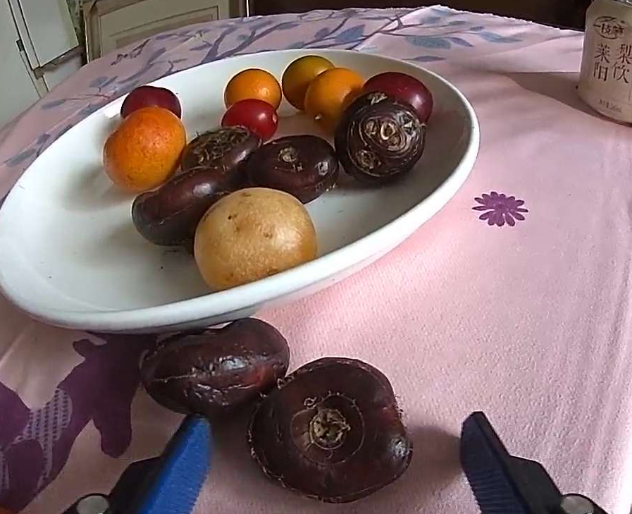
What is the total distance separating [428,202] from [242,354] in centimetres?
7.5

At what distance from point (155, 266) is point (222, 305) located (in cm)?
7.6

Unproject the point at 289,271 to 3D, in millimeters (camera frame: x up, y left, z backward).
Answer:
(-4, 7, -121)

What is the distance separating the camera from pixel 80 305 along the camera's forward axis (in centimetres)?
16.1

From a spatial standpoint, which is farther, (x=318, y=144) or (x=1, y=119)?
(x=1, y=119)

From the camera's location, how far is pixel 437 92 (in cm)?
21.9

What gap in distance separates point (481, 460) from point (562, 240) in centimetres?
11.5

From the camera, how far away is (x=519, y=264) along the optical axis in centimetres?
16.1

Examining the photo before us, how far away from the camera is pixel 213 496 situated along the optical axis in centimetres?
11.4

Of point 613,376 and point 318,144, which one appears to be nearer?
point 613,376

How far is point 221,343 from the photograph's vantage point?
12.2 centimetres

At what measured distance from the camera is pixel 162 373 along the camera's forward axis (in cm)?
11.5

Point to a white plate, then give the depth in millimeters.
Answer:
(53,279), 175 millimeters

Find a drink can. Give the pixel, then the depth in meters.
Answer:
(621, 57), 0.212 meters

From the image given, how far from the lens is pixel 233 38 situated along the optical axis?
46.7cm

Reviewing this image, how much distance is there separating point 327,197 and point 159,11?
49.78 inches

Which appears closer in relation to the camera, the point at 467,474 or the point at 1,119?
the point at 467,474

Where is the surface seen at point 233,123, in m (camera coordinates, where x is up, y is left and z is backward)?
(0.074, 0.045, -0.230)

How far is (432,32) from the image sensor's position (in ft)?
1.272
